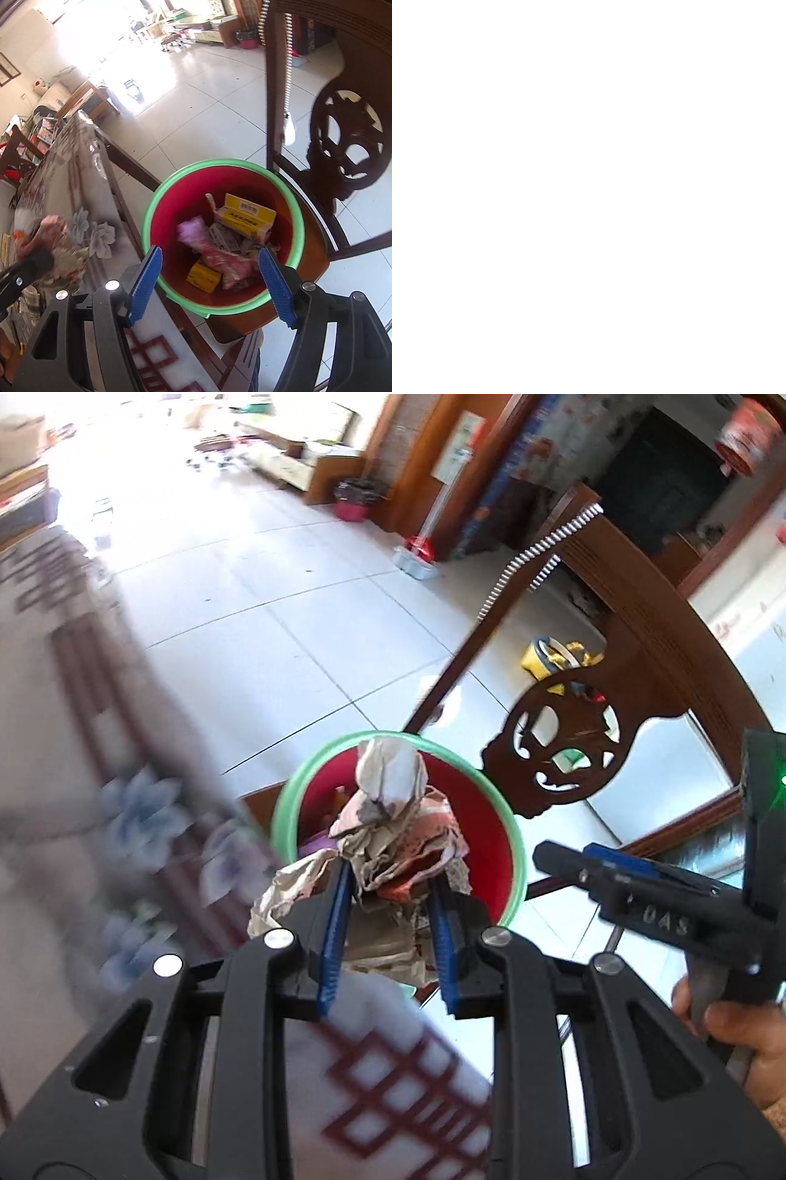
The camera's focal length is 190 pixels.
Prompt: how far the pink wrapper at (216, 250) from the bin at (224, 164)
A: 264 millimetres
B: 447 millimetres
C: 156 millimetres
D: 92 millimetres
Response: C

Prompt: The pink wrapper at (216, 250) vs pixel (58, 247): is the first one farther from the camera?
A: Yes
B: No
Response: A

Prompt: camera to the bin at (224, 164) distance pls
A: 304 millimetres
B: 150 millimetres
Response: A

Prompt: Between pixel (269, 259) and pixel (306, 192), what's closest to the camera?
A: pixel (269, 259)
B: pixel (306, 192)
Response: A

